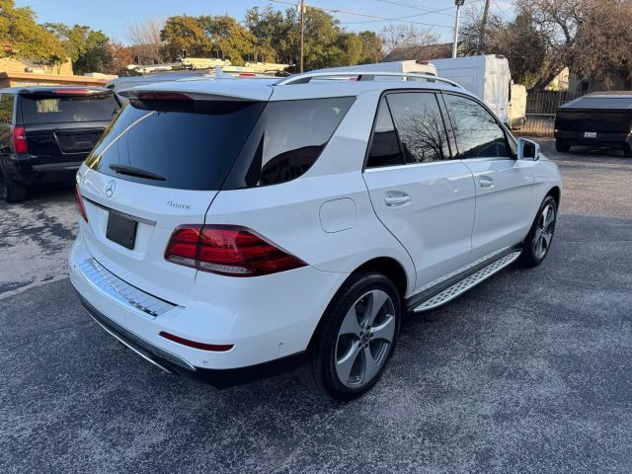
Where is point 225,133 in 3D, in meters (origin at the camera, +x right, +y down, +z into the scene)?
(-0.43, -0.49, 2.27)

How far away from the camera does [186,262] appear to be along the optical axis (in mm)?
2158

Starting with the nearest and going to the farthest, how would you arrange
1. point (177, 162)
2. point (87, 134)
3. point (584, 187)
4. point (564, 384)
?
point (177, 162) < point (564, 384) < point (87, 134) < point (584, 187)

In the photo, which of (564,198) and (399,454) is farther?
(564,198)

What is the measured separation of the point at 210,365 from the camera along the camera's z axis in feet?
7.00

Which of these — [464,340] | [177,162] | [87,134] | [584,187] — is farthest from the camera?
[584,187]

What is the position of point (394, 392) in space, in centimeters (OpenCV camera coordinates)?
(47, 94, 290)

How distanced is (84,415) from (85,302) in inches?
24.6

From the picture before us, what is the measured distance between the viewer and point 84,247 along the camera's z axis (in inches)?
117

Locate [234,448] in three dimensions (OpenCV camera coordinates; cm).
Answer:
(-41, 108, 244)

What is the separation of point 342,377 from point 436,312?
1595 millimetres

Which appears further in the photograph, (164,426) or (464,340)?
(464,340)

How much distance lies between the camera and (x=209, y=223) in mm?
2078

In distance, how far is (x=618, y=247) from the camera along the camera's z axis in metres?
5.63

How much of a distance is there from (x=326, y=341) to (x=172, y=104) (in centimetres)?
149

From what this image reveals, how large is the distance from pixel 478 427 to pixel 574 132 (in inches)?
508

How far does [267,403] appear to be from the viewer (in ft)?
9.21

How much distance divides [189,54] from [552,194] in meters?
48.0

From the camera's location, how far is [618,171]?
36.2 ft

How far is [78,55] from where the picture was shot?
49.6 metres

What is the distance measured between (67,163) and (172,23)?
148 ft

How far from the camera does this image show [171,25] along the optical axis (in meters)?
46.6

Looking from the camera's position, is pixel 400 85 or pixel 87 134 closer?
pixel 400 85
